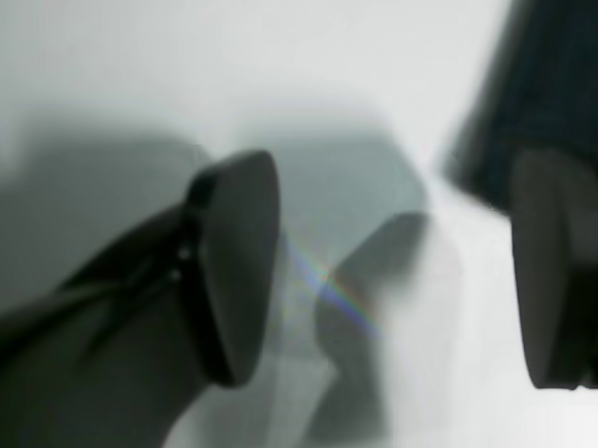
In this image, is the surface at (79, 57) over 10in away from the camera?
No
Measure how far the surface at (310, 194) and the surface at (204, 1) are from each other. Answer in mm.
63
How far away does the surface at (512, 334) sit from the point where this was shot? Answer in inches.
5.3
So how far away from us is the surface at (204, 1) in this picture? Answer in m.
0.158
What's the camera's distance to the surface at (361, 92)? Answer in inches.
5.9
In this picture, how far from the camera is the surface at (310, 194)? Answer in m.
0.145
